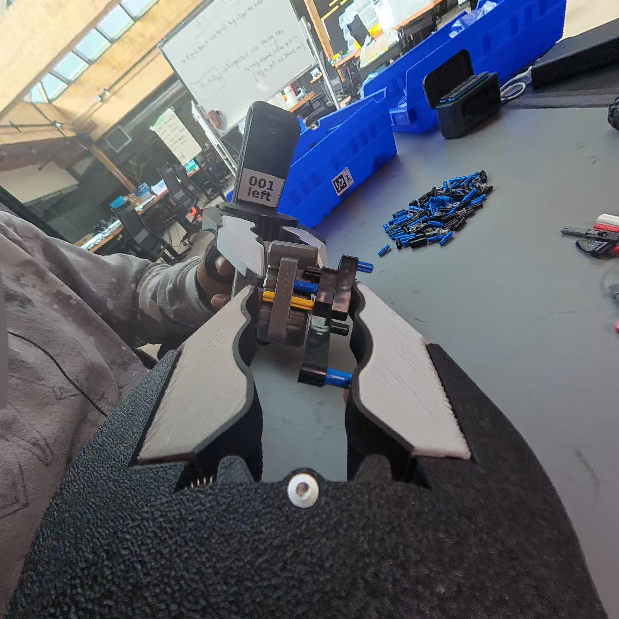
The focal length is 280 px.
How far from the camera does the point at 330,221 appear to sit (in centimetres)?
46.8

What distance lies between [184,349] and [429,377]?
7.7cm

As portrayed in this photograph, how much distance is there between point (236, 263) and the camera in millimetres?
159

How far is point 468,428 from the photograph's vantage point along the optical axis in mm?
67

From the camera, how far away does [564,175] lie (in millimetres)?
256

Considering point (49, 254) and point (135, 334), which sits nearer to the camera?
point (49, 254)

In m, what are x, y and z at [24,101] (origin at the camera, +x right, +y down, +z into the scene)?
(-4.617, -3.380, 4.482)

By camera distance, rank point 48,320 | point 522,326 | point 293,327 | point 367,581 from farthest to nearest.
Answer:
point 48,320, point 522,326, point 293,327, point 367,581

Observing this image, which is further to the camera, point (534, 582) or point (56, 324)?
point (56, 324)

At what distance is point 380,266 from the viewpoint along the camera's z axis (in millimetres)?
307

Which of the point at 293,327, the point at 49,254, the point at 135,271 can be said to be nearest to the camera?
the point at 293,327

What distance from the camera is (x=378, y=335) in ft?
0.319

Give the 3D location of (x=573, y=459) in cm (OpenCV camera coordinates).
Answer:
(12.1, 6.9, 12.8)

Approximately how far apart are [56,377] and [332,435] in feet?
0.832

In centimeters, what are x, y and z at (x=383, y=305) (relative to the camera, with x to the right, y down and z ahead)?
(3.0, -0.2, 11.4)

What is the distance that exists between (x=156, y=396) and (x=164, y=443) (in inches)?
0.61

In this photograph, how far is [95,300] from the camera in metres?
0.355

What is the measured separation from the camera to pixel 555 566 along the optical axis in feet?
0.150

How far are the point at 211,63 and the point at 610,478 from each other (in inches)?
105.58

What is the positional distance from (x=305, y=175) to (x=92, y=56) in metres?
6.680

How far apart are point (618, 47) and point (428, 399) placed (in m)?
0.534

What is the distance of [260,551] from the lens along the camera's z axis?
0.044 m
